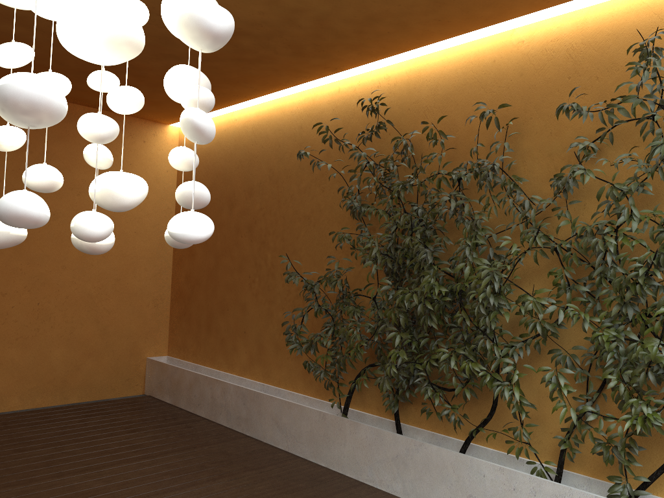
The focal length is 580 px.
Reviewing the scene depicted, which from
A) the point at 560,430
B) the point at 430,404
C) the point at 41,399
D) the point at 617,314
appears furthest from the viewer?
the point at 41,399

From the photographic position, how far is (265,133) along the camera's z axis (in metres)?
5.38

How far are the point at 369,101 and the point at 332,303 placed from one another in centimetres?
159

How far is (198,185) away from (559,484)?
264 centimetres

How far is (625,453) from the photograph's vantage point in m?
2.79

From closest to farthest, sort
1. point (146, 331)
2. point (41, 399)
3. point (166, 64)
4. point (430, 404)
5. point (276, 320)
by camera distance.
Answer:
point (430, 404) → point (166, 64) → point (276, 320) → point (41, 399) → point (146, 331)

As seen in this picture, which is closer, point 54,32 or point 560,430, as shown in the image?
point 560,430

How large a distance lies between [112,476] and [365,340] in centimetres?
193

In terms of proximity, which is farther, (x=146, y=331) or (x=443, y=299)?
(x=146, y=331)

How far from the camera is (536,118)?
3434 millimetres

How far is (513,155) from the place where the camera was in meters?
3.53

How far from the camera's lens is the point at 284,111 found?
5182 millimetres

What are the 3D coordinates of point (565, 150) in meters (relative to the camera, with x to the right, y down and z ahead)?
(1.34, -0.57, 3.30)

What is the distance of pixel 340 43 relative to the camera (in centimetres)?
392

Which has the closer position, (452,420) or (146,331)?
(452,420)

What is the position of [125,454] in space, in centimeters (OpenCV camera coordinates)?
(-154, 153, 429)

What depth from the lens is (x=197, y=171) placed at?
20.4 ft

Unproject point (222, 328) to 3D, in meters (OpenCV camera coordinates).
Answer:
(-1.09, 0.79, 5.72)

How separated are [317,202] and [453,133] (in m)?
1.39

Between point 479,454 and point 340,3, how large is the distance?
284cm

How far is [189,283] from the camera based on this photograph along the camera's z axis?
622 cm

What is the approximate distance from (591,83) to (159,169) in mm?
4641

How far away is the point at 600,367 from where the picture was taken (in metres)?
3.02
